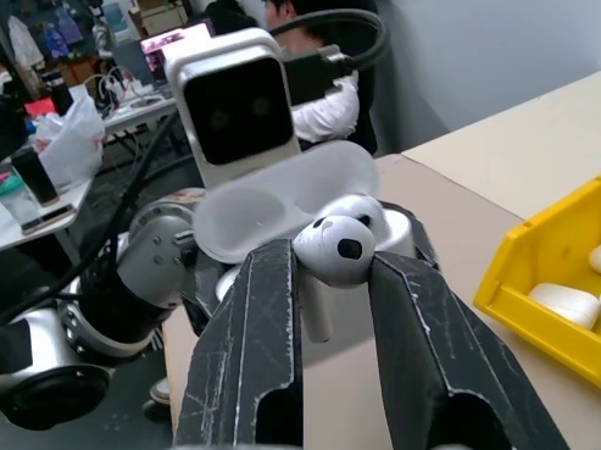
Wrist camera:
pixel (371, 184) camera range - 0.180 meters
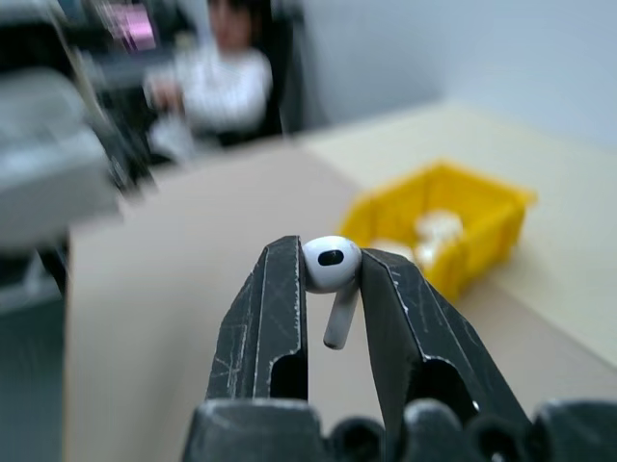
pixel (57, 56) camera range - 0.168 meters
